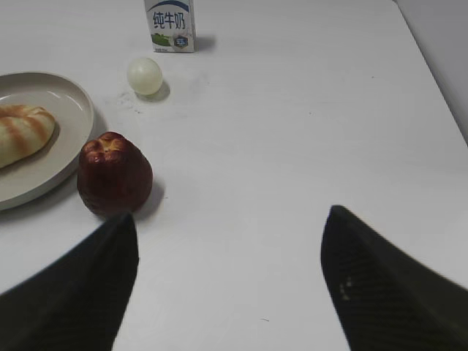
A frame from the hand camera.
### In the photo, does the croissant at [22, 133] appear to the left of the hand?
yes

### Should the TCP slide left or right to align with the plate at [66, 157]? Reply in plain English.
Left, I think.

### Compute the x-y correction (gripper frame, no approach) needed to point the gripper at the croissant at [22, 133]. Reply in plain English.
Move the gripper 0.240 m left and 0.071 m down.

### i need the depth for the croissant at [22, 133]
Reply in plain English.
Somewhere near 0.423 m.

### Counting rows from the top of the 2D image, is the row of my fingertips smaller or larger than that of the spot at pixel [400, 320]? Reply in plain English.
The row number is smaller for the fingertips.

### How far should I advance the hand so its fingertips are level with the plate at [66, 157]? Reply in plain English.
0.312 m more.

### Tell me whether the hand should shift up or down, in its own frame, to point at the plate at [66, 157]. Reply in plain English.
To aim directly at the plate at [66, 157], the end effector must shift, in its own frame, down.

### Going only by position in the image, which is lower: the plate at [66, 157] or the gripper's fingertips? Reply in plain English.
In the image, the gripper's fingertips appear lower than the plate at [66, 157].

